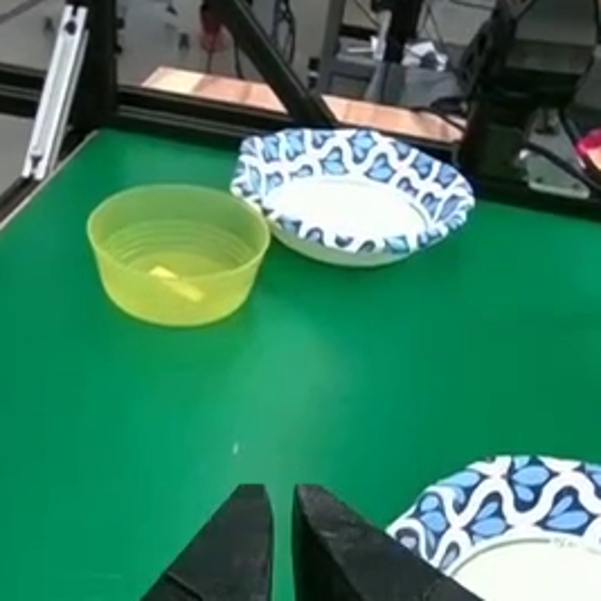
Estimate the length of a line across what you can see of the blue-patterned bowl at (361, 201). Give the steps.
Real span ≈ 17.7 cm
Edges: (237, 168), (462, 224)
Span in pixels = √((462 − 237)² + (224 − 168)²) = 232 px
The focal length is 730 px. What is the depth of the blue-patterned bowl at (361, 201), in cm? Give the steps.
Depth = focal length × real span ÷ span in pixels = 730 × 17.7 ÷ 232 = 55.7 cm
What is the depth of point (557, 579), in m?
0.340
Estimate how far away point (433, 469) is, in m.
0.405
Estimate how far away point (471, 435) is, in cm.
42.7
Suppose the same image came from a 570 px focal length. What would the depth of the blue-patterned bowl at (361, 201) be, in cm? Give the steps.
Depth = focal length × real span ÷ span in pixels = 570 × 17.7 ÷ 232 = 43.5 cm
